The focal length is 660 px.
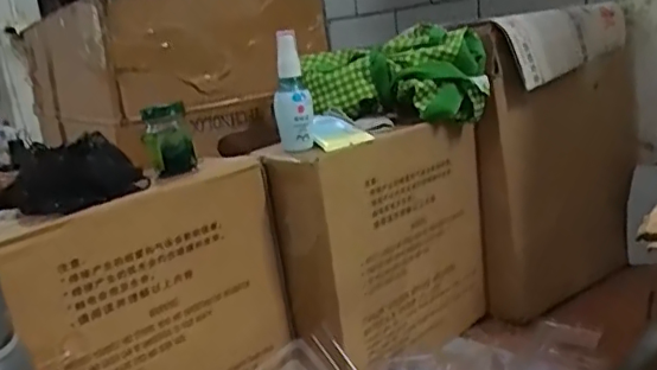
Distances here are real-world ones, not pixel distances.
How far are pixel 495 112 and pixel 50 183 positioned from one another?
514 millimetres

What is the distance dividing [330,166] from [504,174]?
29.0 centimetres

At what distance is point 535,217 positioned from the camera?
83.6 centimetres

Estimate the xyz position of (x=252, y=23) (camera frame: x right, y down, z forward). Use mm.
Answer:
(-104, -220, 899)

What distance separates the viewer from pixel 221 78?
882mm

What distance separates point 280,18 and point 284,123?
0.991 ft

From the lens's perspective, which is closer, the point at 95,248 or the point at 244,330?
the point at 95,248

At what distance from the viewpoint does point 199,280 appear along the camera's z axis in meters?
0.622

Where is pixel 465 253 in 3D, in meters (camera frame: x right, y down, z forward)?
(0.172, 0.086, 0.832)

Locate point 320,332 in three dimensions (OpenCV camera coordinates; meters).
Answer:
(-0.008, 0.156, 0.702)

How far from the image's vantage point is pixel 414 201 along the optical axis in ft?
2.446

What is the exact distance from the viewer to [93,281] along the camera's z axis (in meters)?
0.544

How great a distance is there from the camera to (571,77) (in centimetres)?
87.7

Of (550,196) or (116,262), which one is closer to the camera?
(116,262)

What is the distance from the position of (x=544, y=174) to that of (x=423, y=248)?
19.4cm

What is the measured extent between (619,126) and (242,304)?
62.7cm

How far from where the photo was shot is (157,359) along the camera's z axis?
23.39 inches

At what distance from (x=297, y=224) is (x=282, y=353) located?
0.136 metres

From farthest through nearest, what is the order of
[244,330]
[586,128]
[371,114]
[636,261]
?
[636,261], [586,128], [371,114], [244,330]

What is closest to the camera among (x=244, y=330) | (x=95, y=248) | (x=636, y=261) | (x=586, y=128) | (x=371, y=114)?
(x=95, y=248)

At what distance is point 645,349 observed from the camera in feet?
2.258

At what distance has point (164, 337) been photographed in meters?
0.599

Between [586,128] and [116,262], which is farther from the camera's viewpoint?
[586,128]
